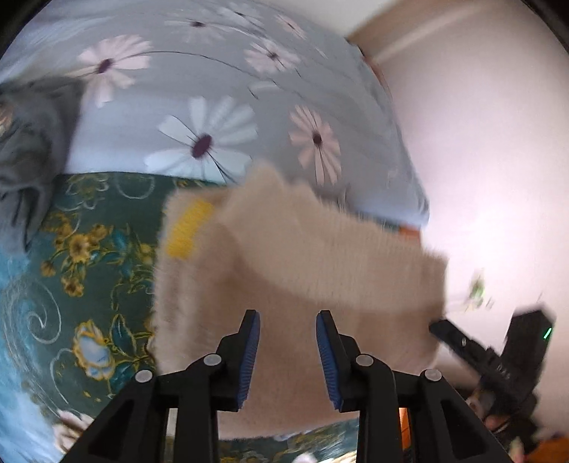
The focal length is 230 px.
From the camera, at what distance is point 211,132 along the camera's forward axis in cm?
32.1

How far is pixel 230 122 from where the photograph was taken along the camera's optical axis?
340mm

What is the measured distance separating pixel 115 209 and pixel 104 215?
1.9cm

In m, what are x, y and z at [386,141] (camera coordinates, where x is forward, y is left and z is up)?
(0.575, -0.287, 0.258)

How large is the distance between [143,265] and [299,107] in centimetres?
40.5

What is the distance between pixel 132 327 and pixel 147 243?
0.123 m

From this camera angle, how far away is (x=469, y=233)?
1.066 meters

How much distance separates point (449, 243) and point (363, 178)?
3.802 feet

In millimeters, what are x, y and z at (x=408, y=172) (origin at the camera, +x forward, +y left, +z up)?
(591, -358, 175)

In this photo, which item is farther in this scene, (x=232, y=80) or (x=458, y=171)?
(x=458, y=171)

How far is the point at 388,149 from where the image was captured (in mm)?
564

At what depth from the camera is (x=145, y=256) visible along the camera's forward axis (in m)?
0.287

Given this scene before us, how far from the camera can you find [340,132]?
473mm

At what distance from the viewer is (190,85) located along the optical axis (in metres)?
0.316

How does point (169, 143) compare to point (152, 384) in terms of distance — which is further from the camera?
point (169, 143)

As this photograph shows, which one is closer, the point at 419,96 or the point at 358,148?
the point at 358,148

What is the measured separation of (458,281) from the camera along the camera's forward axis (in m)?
1.150

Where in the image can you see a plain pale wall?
[488, 160]
